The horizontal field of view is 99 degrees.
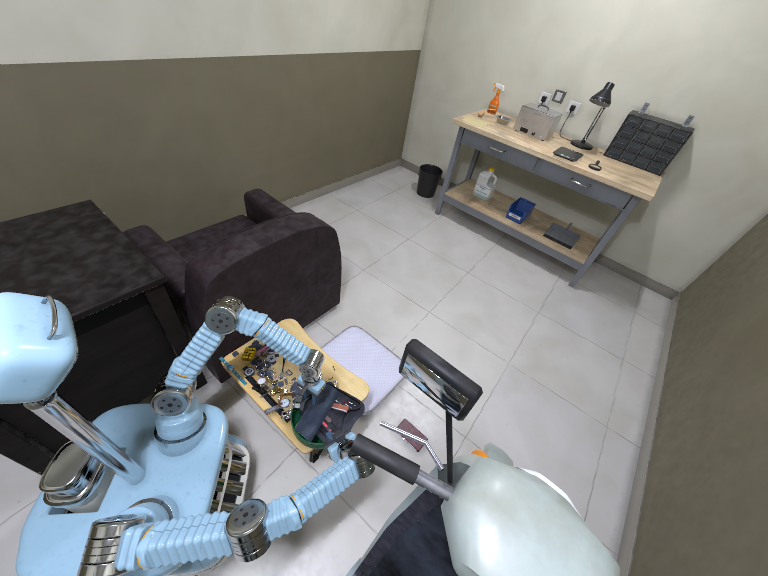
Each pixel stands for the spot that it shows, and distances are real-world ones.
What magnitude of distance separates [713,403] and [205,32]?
3143 millimetres

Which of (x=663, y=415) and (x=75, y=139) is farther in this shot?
(x=663, y=415)

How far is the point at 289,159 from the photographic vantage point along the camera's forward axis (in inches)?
104.55

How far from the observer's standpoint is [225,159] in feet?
7.374

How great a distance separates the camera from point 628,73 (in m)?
2.300

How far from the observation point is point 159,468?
42.47 inches

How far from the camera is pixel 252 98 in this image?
7.105 feet

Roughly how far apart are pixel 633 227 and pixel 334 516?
119.04 inches

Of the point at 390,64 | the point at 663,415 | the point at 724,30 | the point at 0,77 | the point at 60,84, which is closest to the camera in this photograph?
the point at 0,77

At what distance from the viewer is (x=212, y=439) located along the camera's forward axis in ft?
3.824

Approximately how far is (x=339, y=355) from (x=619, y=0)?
2.945 metres

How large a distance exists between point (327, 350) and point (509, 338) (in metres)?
1.216

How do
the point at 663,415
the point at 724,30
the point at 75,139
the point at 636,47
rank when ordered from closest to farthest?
the point at 75,139 → the point at 663,415 → the point at 724,30 → the point at 636,47

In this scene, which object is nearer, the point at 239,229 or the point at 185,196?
the point at 239,229

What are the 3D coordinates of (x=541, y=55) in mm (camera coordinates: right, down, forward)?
(1242, -1833, 2567)

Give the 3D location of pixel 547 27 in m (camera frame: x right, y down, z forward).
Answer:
(1.238, -1.972, 2.465)

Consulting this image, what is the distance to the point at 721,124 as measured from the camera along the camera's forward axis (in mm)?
2132

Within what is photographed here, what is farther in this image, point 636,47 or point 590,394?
point 636,47

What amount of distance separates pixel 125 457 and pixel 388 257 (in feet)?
6.572

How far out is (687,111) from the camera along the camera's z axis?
7.227 feet

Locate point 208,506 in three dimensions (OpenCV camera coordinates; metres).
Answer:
(-0.562, 0.699, 1.042)

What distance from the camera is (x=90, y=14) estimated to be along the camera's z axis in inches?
56.48

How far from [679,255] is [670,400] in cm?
140.9
